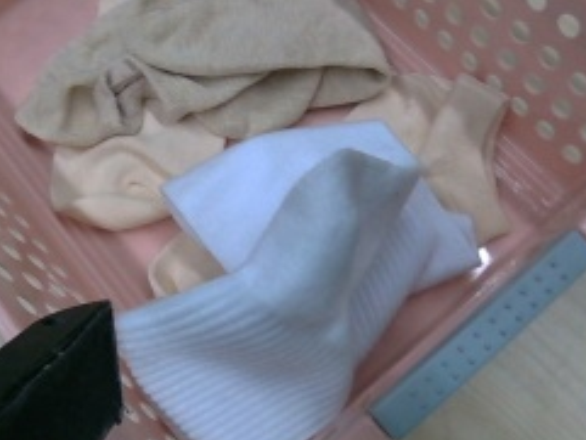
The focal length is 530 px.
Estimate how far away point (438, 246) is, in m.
0.21
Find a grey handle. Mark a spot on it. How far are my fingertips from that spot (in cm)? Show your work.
Where the fingertips would meet: at (352, 319), depth ≈ 11.2 cm
Grey handle: at (485, 334), depth ≈ 14.3 cm
Ahead = object depth − fingertip depth = 14.3 − 11.2 = 3.1 cm
Right of the fingertips ≈ 3.8 cm
Down from the fingertips ≈ 0.6 cm
Total distance = √(ahead² + right² + down²) = √(3.1² + 3.8² + 0.6²) = 4.9 cm
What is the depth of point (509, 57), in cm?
20.9
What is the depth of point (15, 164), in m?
0.26
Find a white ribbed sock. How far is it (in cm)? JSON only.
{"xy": [283, 326], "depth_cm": 15.0}
